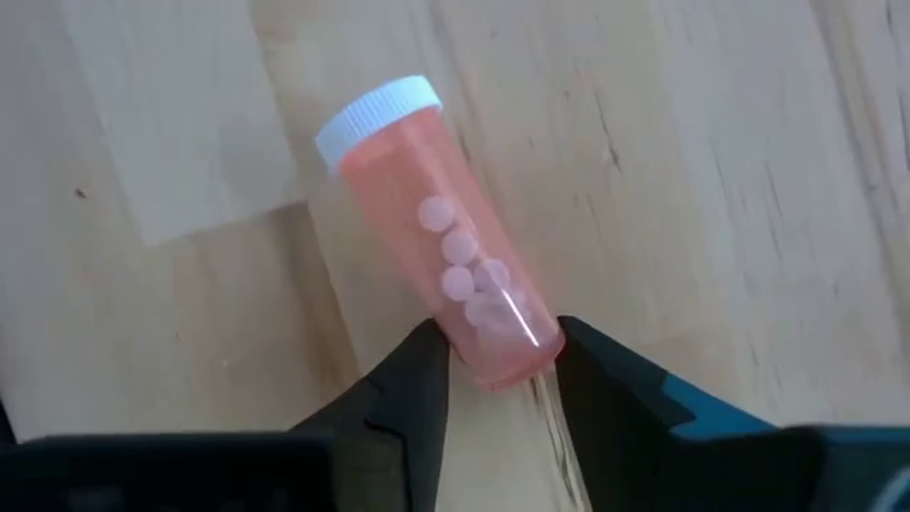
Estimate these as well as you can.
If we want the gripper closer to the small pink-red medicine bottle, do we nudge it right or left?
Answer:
Left
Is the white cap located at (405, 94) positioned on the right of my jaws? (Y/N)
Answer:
N
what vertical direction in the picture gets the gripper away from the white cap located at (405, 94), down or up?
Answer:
Down
